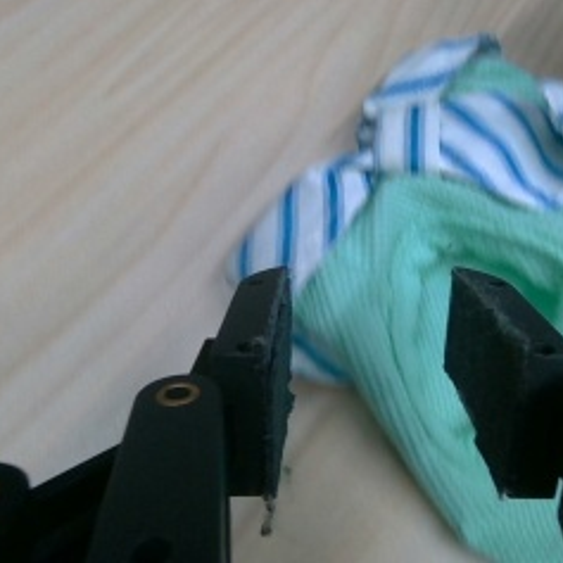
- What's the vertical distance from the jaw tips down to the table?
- around 0.05 metres
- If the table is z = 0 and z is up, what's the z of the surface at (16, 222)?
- around 0.00 metres
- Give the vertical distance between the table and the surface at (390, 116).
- around 0.03 metres
